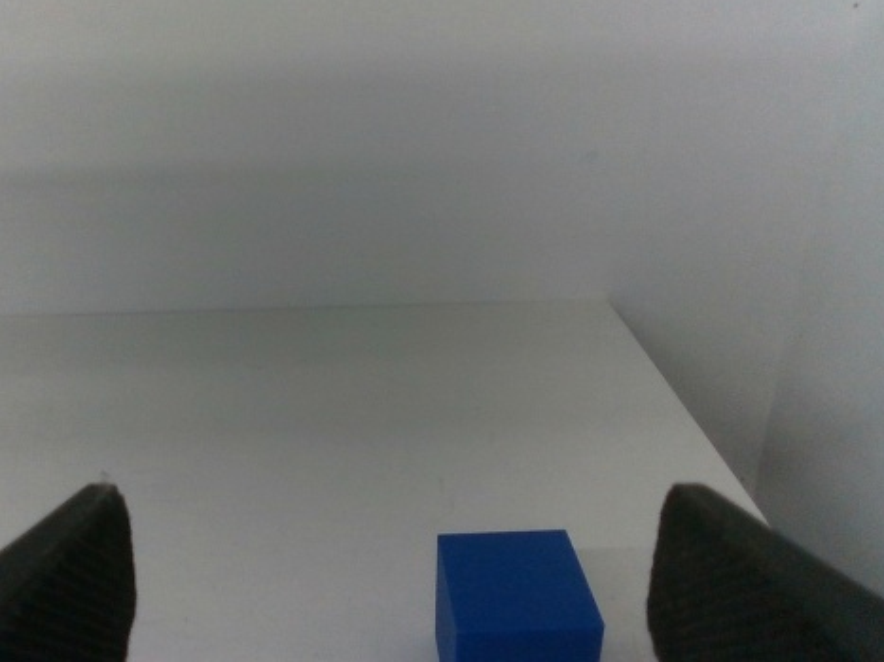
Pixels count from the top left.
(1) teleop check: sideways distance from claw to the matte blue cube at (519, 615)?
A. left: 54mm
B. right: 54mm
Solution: B. right: 54mm
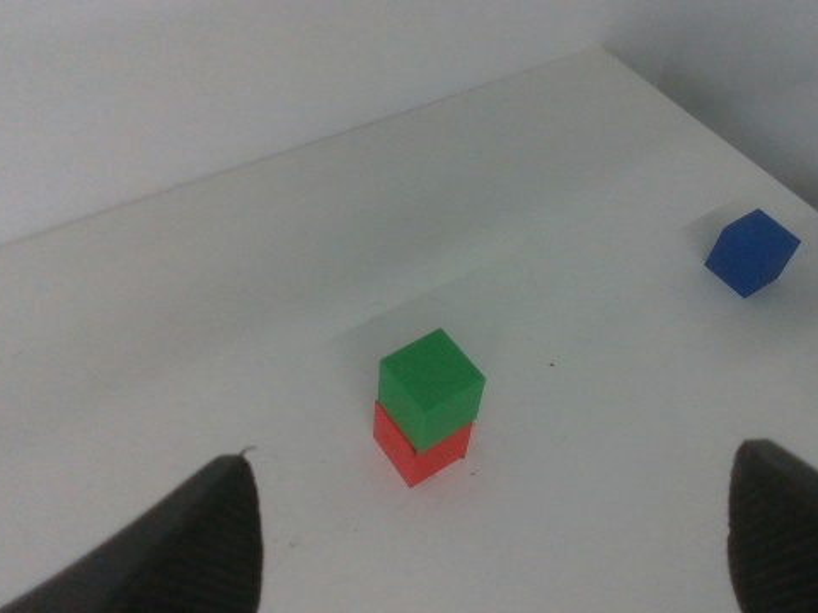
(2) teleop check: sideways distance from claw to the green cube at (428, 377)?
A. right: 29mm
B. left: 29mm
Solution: B. left: 29mm
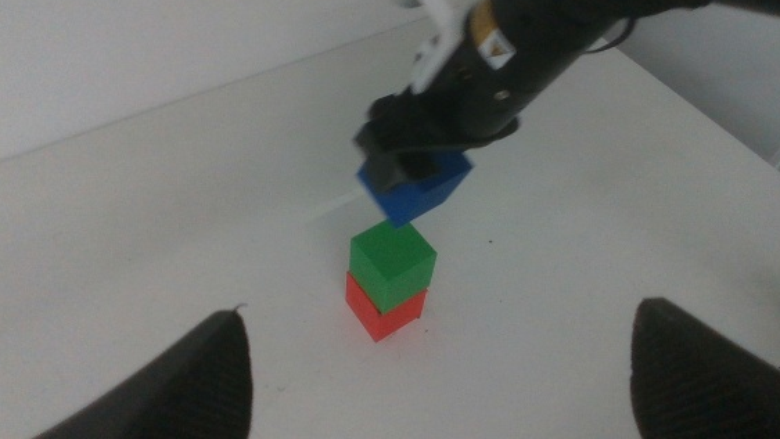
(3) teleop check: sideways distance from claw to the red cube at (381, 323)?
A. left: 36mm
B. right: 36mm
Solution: A. left: 36mm
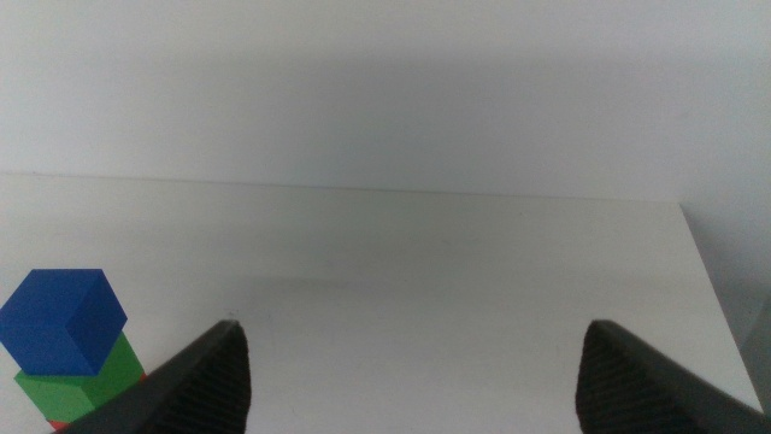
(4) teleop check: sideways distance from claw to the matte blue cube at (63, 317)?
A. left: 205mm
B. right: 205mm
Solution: A. left: 205mm
